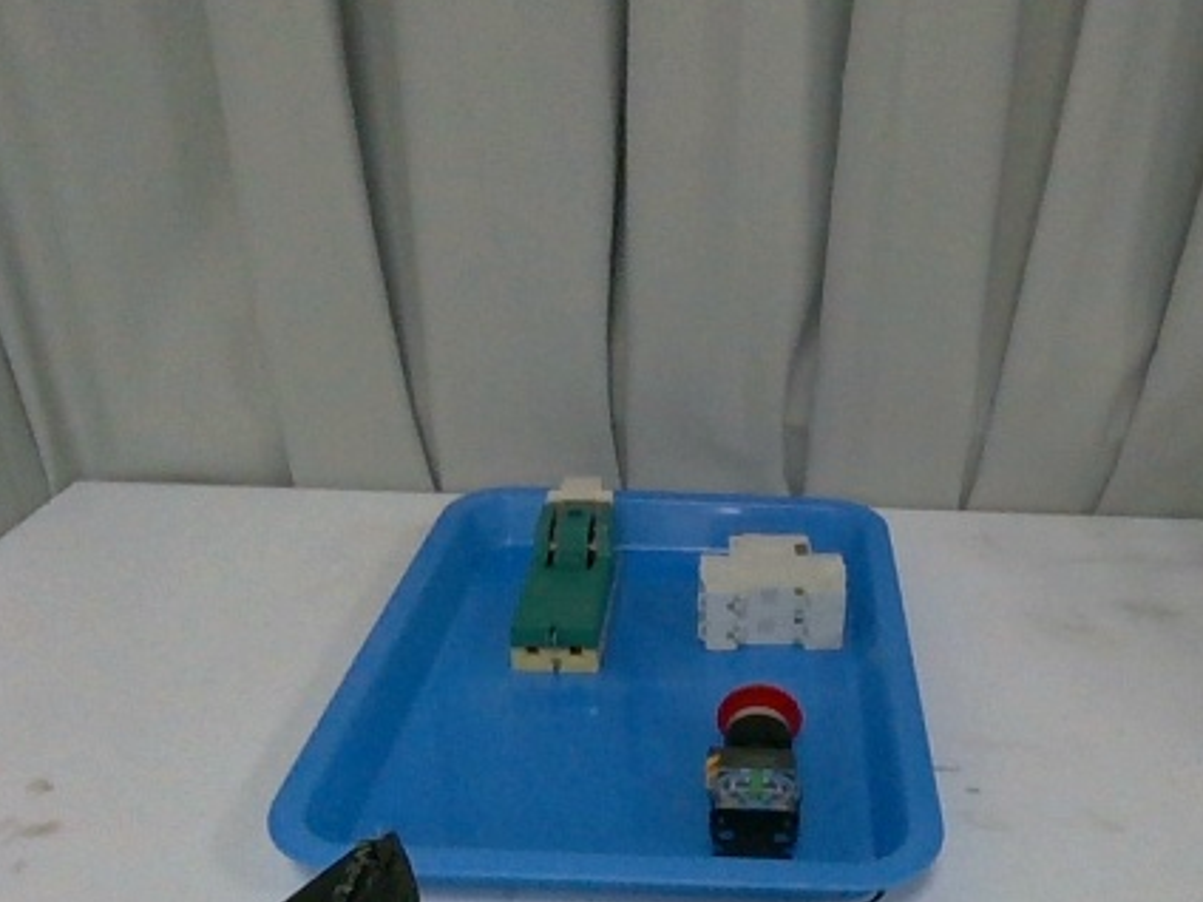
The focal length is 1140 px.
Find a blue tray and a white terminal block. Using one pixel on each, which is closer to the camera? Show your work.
Blue tray: at (514, 778), depth ~ 50.5 cm
White terminal block: at (773, 588), depth ~ 58.1 cm
Comparison: 50.5 < 58.1
Closer to the camera: blue tray
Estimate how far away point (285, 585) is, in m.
0.643
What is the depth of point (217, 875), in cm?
45.1
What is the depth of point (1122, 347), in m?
0.678
